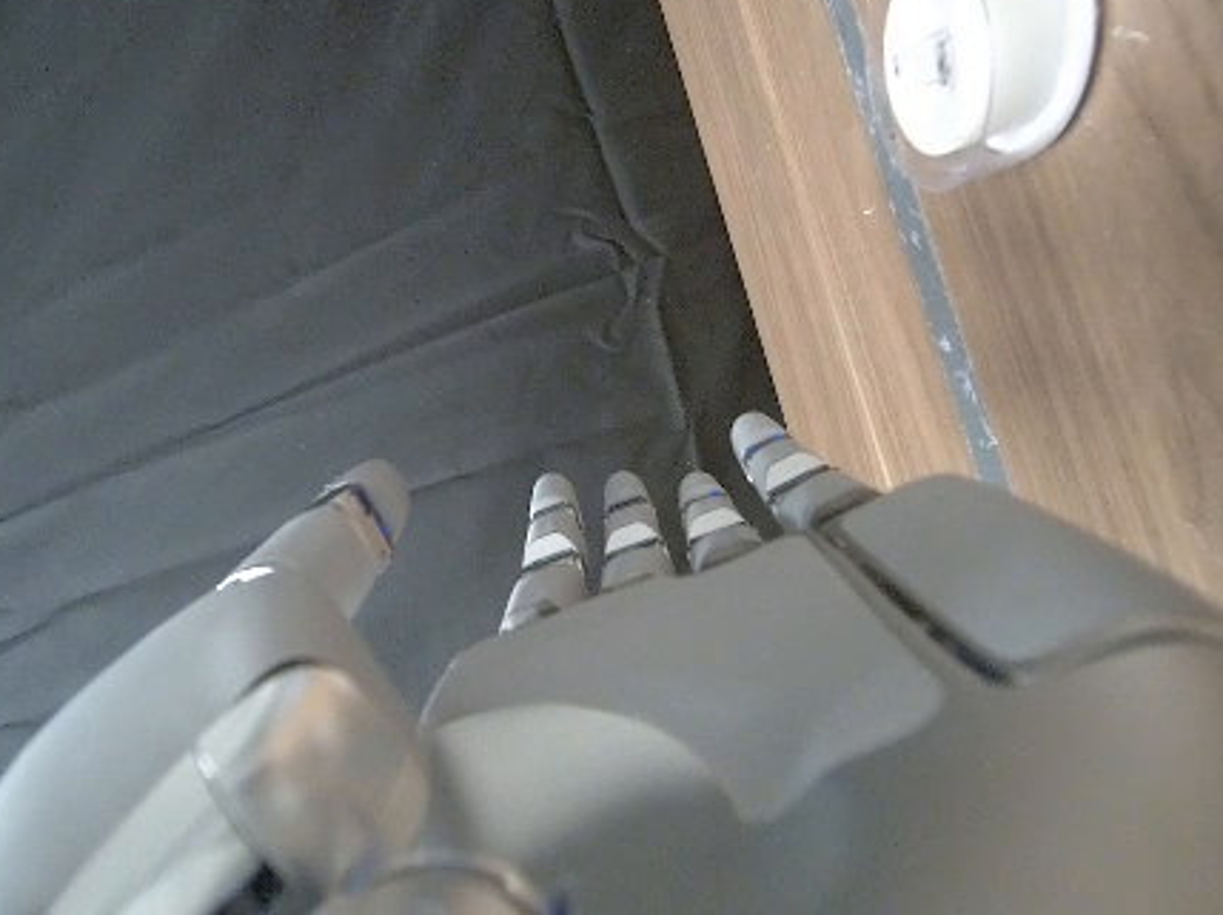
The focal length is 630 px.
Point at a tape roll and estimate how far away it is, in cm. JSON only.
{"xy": [984, 32], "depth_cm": 14.6}
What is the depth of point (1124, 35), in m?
0.129
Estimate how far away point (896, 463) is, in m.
0.299
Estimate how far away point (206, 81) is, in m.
0.574
